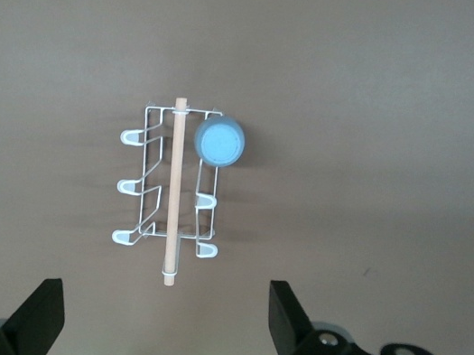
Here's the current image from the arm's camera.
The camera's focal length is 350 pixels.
- How far is the cup at (218,142) from the end of the gripper fingers in meters?
- 0.312m away.
